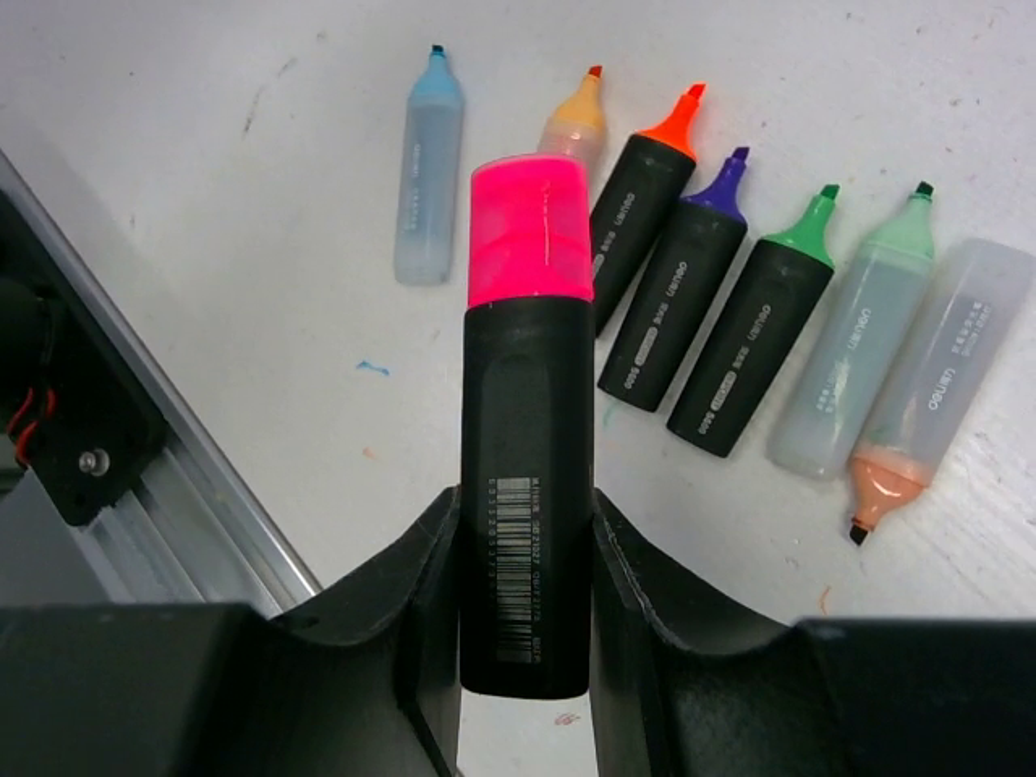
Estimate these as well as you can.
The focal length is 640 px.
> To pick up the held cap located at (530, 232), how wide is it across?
2.4 centimeters.
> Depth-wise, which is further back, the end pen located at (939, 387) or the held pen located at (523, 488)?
The end pen.
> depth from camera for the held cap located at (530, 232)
12.3 centimeters.
